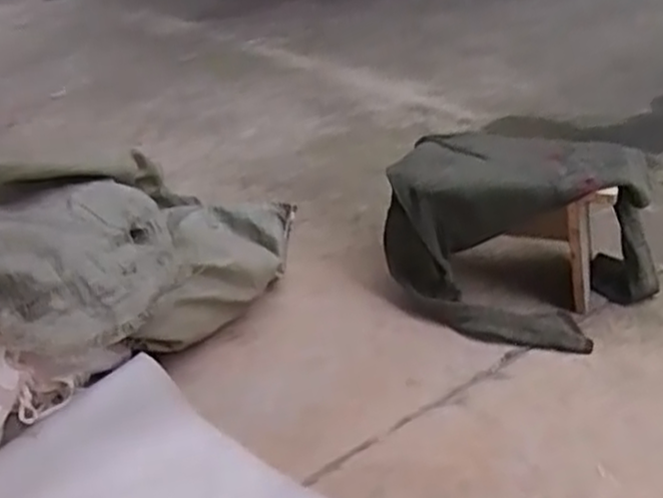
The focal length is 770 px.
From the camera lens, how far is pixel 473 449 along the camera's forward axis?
1.039 meters

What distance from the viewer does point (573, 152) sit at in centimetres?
128.2

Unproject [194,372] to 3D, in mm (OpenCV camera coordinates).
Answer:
(-222, 200, 1232)

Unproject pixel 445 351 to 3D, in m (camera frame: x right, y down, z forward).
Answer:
(0.180, 0.163, 1.237)

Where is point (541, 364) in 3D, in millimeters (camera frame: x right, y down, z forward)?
(316, 174, 1183)

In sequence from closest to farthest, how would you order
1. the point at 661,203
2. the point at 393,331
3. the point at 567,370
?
1. the point at 567,370
2. the point at 393,331
3. the point at 661,203

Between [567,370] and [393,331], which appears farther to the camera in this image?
[393,331]

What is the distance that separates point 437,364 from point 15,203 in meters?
0.708

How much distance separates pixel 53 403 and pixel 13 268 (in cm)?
20.9

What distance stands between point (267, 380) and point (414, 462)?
0.954ft

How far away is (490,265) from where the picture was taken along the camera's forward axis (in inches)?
56.65

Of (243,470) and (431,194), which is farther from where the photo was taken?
(431,194)

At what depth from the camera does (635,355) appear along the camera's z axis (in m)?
1.205

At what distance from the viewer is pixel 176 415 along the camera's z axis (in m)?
1.071

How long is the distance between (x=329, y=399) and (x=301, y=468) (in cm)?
13.2

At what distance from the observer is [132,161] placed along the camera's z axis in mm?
1364

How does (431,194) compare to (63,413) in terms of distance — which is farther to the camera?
(431,194)

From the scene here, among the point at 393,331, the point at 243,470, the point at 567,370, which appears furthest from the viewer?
the point at 393,331

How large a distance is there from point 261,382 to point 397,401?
8.55 inches

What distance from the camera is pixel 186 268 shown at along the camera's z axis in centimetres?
119.4

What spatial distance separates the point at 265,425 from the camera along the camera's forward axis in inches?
43.95

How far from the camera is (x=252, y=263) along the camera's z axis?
1356mm

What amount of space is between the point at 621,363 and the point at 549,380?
12.1cm
